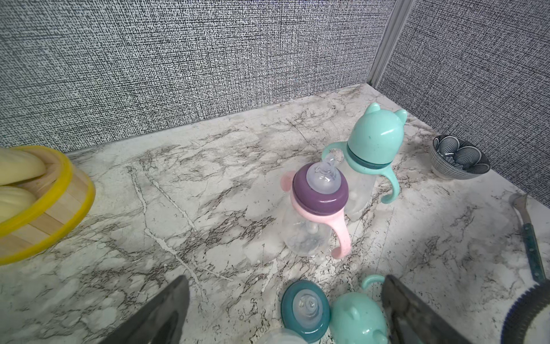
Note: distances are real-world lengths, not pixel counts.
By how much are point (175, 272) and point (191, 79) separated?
15.04 inches

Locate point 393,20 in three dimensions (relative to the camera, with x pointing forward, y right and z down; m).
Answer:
(0.616, 0.359, -0.465)

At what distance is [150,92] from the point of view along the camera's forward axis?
0.42 m

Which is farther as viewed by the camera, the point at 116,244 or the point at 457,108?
the point at 457,108

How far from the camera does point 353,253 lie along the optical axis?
314mm

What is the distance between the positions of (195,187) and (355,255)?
302mm

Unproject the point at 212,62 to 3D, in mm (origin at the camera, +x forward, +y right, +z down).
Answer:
(445, -160, -244)

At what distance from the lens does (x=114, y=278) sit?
0.26 m

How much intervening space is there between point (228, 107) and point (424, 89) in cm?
61.2

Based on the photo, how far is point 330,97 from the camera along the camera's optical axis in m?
0.60

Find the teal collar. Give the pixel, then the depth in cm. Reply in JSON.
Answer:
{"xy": [306, 309], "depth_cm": 24.0}

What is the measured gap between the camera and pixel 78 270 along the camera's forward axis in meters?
0.26

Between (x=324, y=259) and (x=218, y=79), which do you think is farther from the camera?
(x=218, y=79)

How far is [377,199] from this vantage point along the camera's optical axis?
0.39 meters

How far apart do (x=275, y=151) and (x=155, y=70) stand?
0.30 m

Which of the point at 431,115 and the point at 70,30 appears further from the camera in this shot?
the point at 431,115

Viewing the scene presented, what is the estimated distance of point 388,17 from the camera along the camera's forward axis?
614 millimetres

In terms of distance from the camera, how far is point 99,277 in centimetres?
25.9
